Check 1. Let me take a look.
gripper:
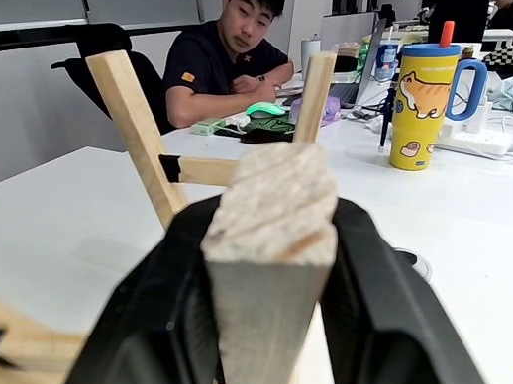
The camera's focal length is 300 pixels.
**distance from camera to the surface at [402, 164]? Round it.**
56 cm.

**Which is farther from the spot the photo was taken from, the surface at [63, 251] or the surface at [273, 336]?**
The surface at [63, 251].

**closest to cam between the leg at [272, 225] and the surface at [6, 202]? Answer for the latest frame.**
The leg at [272, 225].

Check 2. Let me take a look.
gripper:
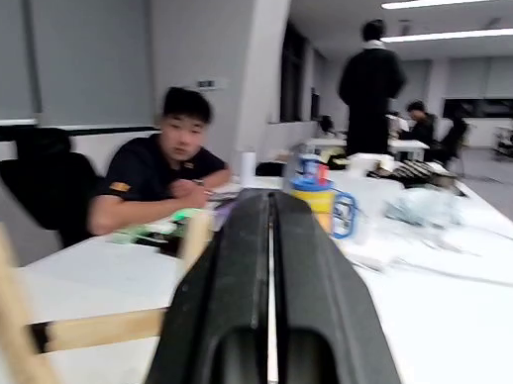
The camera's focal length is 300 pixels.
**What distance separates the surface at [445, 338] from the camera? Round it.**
45 cm.

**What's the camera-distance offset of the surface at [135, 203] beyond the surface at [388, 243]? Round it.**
17 cm.

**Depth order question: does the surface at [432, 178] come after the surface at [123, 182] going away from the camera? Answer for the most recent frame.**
Yes.

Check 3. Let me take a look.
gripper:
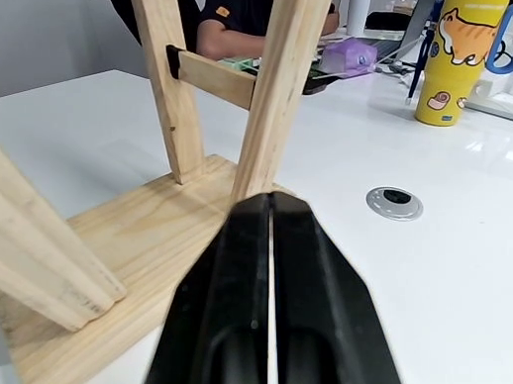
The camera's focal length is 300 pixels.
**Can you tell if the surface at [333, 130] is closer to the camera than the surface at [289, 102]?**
No.

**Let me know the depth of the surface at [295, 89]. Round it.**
17 cm.

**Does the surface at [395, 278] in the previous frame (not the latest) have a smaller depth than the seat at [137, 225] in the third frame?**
No.

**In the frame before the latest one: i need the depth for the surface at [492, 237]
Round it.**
81 cm.

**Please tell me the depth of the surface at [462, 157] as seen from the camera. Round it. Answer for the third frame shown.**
41 cm.

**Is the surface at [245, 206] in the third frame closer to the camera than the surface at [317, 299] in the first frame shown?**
No.

